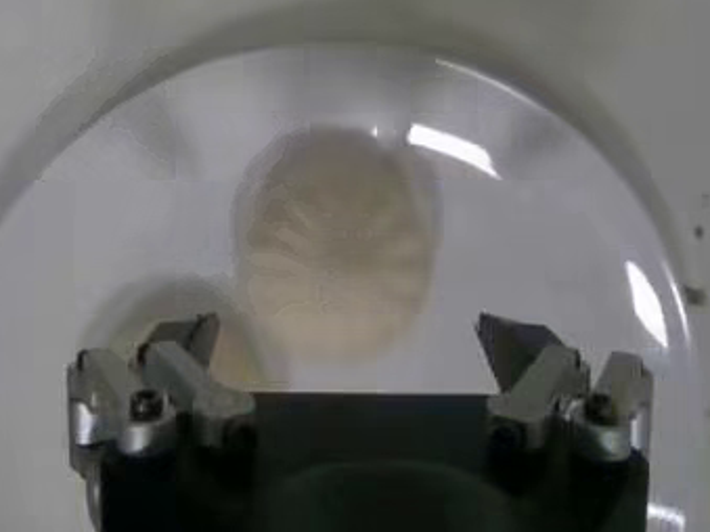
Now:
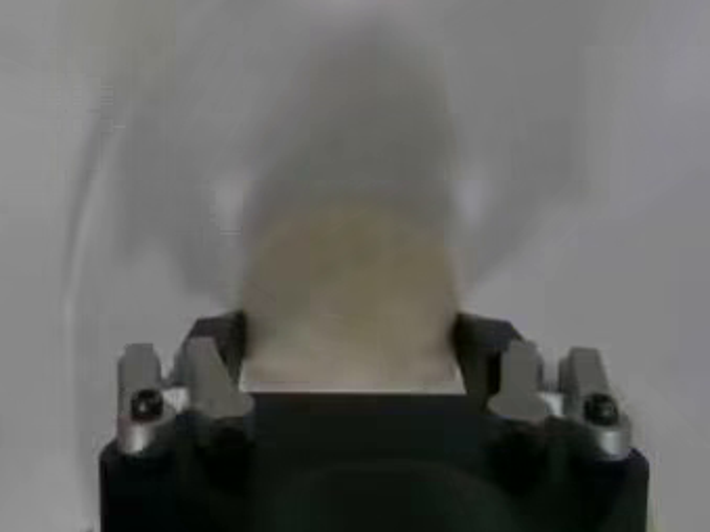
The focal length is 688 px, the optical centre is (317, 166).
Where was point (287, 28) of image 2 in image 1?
[128, 172]
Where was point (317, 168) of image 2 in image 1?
[154, 282]
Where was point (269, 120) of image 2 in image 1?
[113, 244]
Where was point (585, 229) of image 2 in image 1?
[380, 335]
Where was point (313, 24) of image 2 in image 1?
[150, 168]
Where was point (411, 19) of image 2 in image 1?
[235, 165]
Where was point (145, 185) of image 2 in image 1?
[4, 299]
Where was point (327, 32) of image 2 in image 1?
[163, 174]
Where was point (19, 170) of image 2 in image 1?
out of view
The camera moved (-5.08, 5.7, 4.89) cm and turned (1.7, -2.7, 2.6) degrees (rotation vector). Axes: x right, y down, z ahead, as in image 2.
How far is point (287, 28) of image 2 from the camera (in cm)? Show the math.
Same point in image 1: (128, 172)
Lens distortion: small
With the camera's turn undone = (128, 172) rotated by (-1.7, 2.7, -2.6) degrees = (163, 200)
Shift in y = 200 - 28 = 172 px
Pixels from centre = 200 - 166 = 34 px
Depth = (focal length · move down - pixels from centre · move ahead) / shift = (688 · 5.7 - 34 · 4.89) / 172 = (3921.6 - 166.26) / 172 = 3755.34 / 172 = 21.8 cm
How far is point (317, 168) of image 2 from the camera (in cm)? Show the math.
Same point in image 1: (154, 282)
Lens distortion: small
With the camera's turn undone = (154, 282) rotated by (-1.7, 2.7, -2.6) degrees = (193, 308)
Shift in y = 308 - 168 = 140 px
Pixels from centre = 308 - 166 = 142 px
Depth = (focal length · move down - pixels from centre · move ahead) / shift = (688 · 5.7 - 142 · 4.89) / 140 = (3921.6 - 694.38) / 140 = 3227.22 / 140 = 23.1 cm
